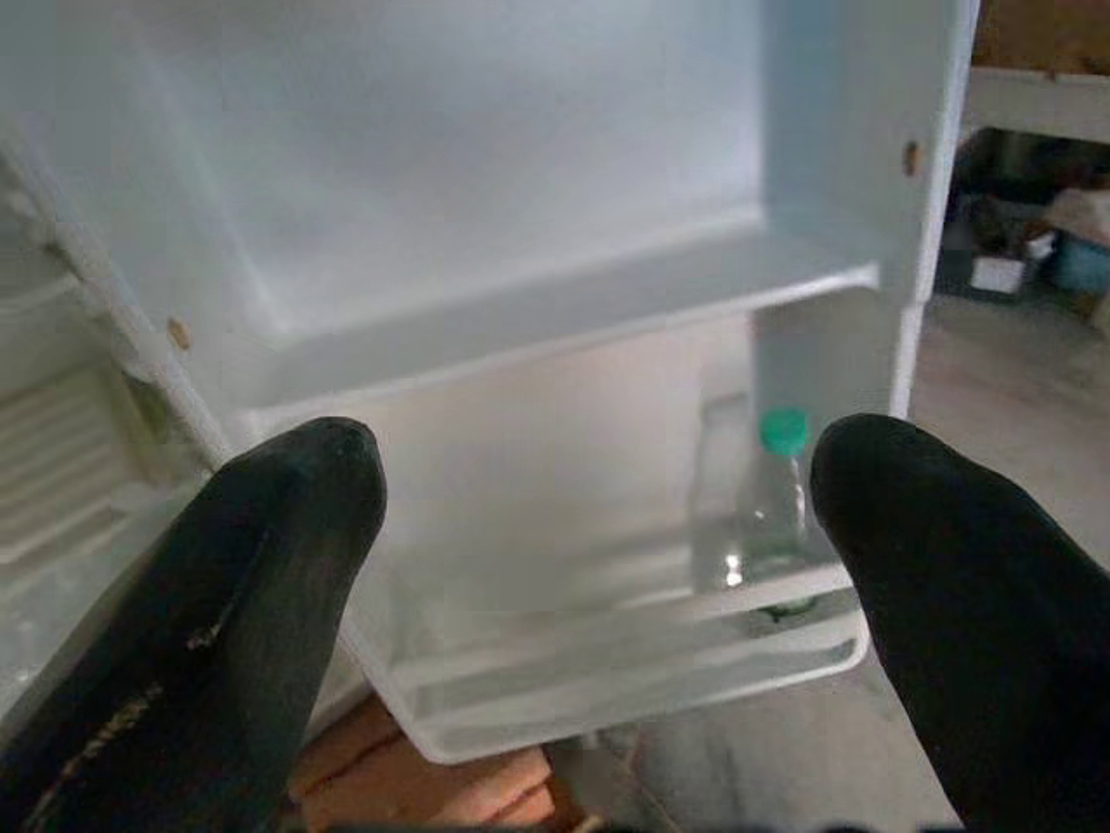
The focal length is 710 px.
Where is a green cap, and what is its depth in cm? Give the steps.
Position in the image: (784, 426)
Endpoints: (760, 432), (807, 432)
Size in the image = 807 - 760 = 47 px
True size: about 2.7 cm
Depth = focal length * true size / size in the image = 710 * 2.7 / 47 = 40.8 cm
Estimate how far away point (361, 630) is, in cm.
43.1
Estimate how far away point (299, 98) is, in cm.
31.5
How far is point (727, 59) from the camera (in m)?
0.336
